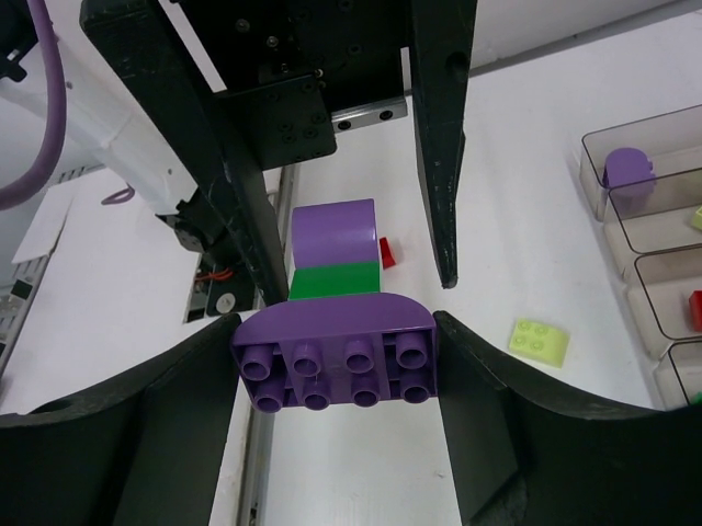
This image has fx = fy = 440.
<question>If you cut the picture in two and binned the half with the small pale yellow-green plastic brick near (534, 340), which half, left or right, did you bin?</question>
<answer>Right</answer>
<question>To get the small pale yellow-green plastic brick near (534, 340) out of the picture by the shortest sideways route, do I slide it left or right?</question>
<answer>Right</answer>
